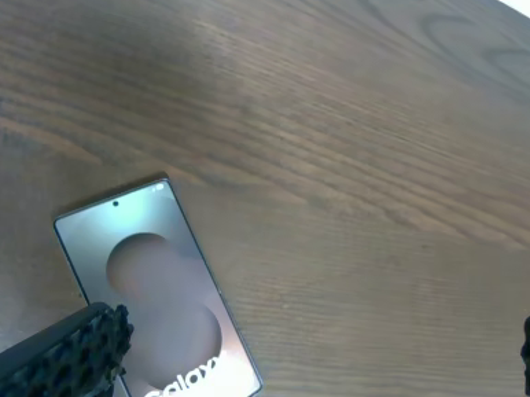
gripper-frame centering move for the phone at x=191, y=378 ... left by 3.4 inches, down by 6.8 inches
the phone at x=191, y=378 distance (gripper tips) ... 9.1 inches
